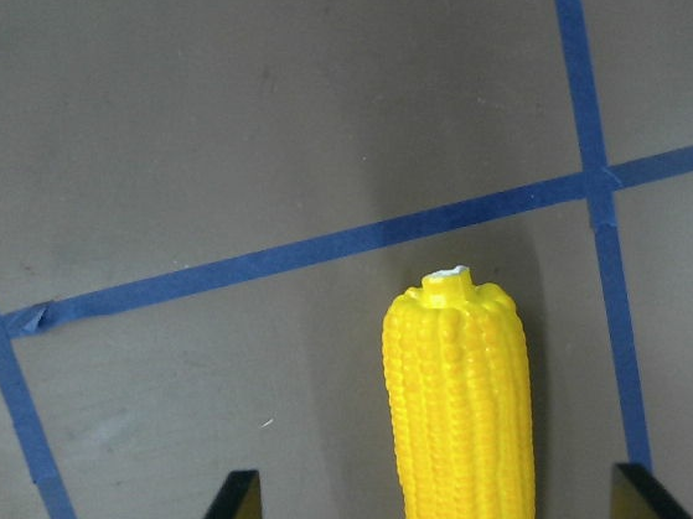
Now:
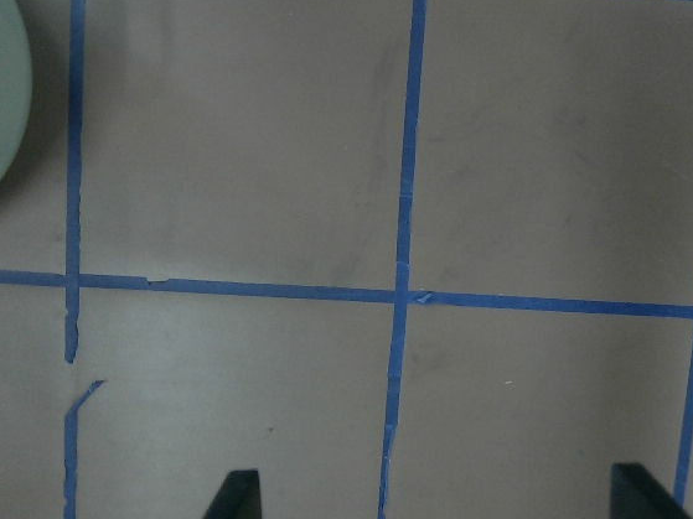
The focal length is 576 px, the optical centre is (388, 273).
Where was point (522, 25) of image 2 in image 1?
out of view
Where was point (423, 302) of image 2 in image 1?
[34, 330]
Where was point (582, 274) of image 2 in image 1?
[333, 178]
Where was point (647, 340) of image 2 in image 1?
[506, 265]
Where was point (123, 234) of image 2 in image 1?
out of view
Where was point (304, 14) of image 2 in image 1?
out of view
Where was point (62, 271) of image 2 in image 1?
out of view
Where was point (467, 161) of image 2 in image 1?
[3, 13]
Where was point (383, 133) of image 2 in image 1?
out of view
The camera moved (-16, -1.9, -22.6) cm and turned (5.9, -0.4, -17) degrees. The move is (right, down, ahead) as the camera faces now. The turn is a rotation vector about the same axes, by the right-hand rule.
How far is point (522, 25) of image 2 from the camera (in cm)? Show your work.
In image 1: out of view, so can't triangulate
Estimated depth: about 42.0 cm
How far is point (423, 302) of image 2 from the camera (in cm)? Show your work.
In image 1: (34, 330)
Lens distortion: small
Without the rotation = (34, 330) rotated by (-5.9, 0.4, 17) degrees = (27, 283)
Shift in x = 27 - 423 = -396 px
Pixels from centre = 27 - 388 = -361 px
Depth = (focal length * move right - pixels from centre * move ahead) / shift = (576 * (-16) - (-361) * (-22.6)) / (-396) = (-9216 - 8158.6) / (-396) = -17374.6 / (-396) = 43.9 cm
